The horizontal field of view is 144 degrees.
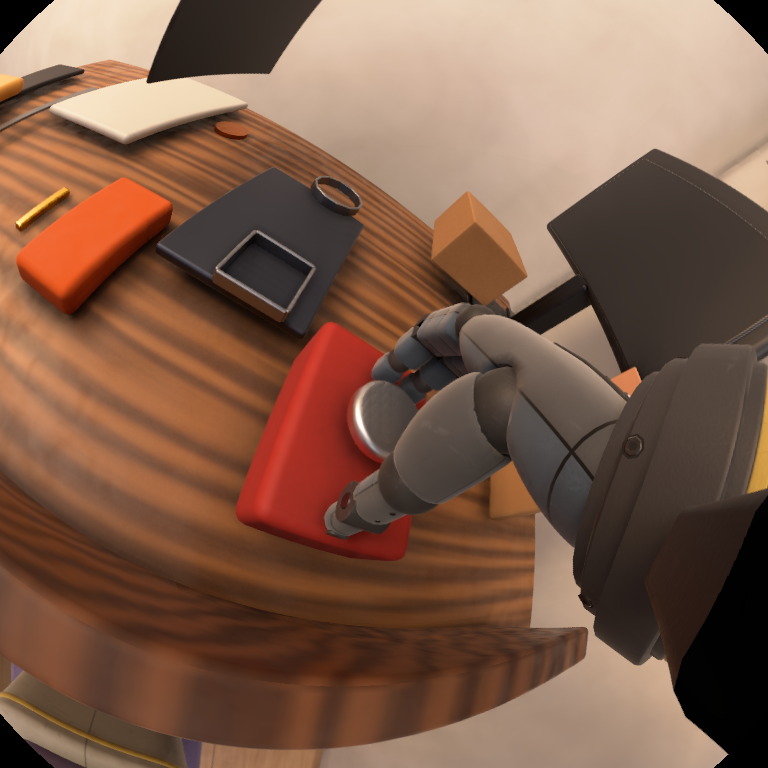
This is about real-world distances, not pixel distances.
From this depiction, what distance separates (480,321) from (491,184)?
820 mm

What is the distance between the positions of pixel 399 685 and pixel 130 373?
0.234 metres

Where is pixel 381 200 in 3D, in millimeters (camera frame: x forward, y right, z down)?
(508, -5, -349)

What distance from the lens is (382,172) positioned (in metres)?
0.703

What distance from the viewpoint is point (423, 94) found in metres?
0.507

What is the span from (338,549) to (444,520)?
0.563ft

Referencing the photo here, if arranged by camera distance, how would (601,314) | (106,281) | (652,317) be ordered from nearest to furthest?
(106,281) → (652,317) → (601,314)

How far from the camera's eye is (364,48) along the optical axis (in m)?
0.414

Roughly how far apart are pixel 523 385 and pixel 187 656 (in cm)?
11.5

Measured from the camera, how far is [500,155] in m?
0.601

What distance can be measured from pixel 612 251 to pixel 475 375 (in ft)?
1.423

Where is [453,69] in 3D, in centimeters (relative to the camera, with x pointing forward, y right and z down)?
(43.7, 16.6, -75.3)

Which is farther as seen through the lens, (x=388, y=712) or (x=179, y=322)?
(x=179, y=322)

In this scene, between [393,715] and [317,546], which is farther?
[317,546]

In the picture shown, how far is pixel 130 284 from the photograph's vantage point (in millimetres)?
178

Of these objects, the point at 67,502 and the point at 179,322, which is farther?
the point at 179,322

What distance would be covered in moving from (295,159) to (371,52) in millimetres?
445

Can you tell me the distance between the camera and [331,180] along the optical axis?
0.348m

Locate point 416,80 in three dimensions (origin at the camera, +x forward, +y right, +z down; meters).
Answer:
(0.478, 0.079, -0.740)

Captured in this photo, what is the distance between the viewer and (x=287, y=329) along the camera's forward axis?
22.9 centimetres

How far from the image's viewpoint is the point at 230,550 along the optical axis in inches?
6.28

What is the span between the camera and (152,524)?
0.135m

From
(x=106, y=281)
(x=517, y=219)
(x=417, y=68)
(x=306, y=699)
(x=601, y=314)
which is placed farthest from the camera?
(x=517, y=219)
